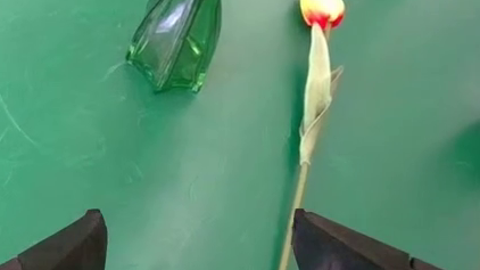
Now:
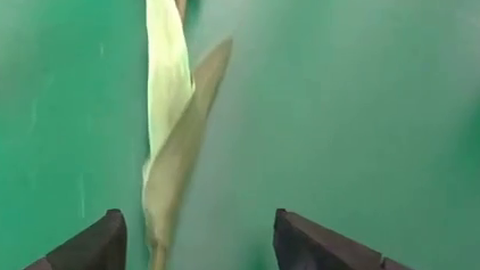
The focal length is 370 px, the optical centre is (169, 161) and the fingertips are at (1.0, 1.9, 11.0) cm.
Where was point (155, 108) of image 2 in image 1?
[309, 103]
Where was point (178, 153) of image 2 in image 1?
[318, 128]
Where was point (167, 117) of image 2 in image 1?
[316, 110]
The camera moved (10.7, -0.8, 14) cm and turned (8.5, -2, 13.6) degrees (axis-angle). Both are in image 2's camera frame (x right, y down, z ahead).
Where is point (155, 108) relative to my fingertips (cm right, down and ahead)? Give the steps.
Same point in image 1: (309, 103)
Lens distortion: small
Without the rotation = (309, 103) rotated by (-8.5, 2, -13.6) degrees = (310, 125)
Disparity in x = 310 - 155 = 155 px
Pixels from centre = 310 - 169 = 141 px
Depth = (focal length * move right - pixels from centre * move ahead) / disparity = (370 * 10.7 - 141 * 14) / 155 = (3959 - 1974) / 155 = 1985 / 155 = 12.8 cm
Right of the camera = (x - centre x) * depth / focal length = (155 - 169) * 12.8 / 370 = -0.5 cm
Down from the camera = (y - centre y) * depth / focal length = (108 - 161) * 12.8 / 370 = -1.8 cm
Offset = (right, down, depth) - fingertips = (-0.5, -1.8, 12.8) - (1.0, 1.9, 11.0) = (-1.5, -3.7, 1.8) cm
Would closing now pinch that exact spot? no
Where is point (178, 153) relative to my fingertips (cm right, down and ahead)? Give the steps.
Same point in image 1: (318, 128)
Lens distortion: small
Without the rotation = (318, 128) rotated by (-8.5, 2, -13.6) degrees = (326, 147)
Disparity in x = 326 - 178 = 148 px
Pixels from centre = 326 - 169 = 157 px
Depth = (focal length * move right - pixels from centre * move ahead) / disparity = (370 * 10.7 - 157 * 14) / 148 = (3959 - 2198) / 148 = 1761 / 148 = 11.9 cm
Right of the camera = (x - centre x) * depth / focal length = (178 - 169) * 11.9 / 370 = 0.3 cm
Down from the camera = (y - centre y) * depth / focal length = (153 - 161) * 11.9 / 370 = -0.3 cm
Offset = (right, down, depth) - fingertips = (0.3, -0.3, 11.9) - (1.0, 1.9, 11.0) = (-0.7, -2.2, 0.9) cm
Would closing now pinch that exact spot? no
